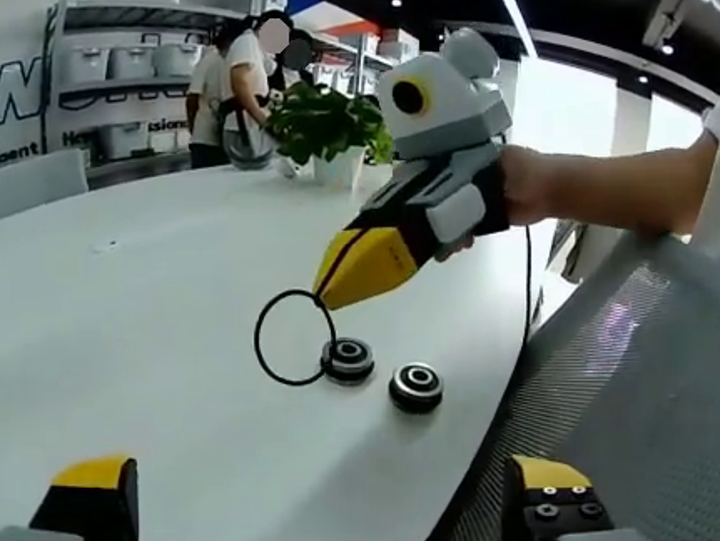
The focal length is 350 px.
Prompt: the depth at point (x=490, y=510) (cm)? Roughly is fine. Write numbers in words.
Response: Eighteen centimetres.

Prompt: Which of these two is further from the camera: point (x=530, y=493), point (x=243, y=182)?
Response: Point (x=243, y=182).

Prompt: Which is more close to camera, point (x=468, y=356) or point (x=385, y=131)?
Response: Point (x=468, y=356).

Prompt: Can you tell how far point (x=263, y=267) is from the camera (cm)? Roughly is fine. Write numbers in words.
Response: Forty-five centimetres.

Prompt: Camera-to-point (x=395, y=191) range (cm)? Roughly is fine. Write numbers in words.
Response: Twenty-two centimetres.

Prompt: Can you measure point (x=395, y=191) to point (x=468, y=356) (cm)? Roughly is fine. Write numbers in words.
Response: Nineteen centimetres.

